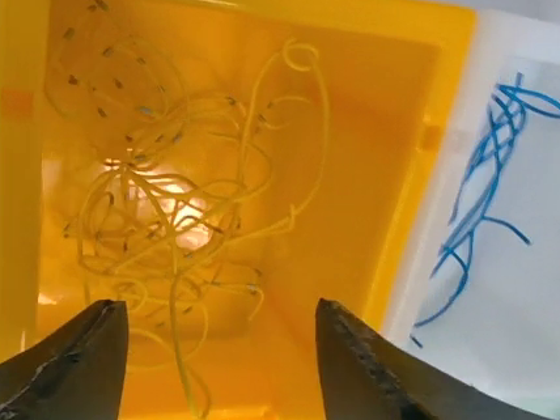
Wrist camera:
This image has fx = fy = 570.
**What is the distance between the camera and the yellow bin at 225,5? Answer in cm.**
13.0 cm

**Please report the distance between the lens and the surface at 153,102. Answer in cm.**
20.0 cm

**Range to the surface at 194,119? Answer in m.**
0.210 m

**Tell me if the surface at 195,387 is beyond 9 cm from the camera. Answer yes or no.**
yes

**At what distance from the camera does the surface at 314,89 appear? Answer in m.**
0.218 m

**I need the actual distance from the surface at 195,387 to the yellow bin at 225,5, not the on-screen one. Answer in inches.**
6.3 in

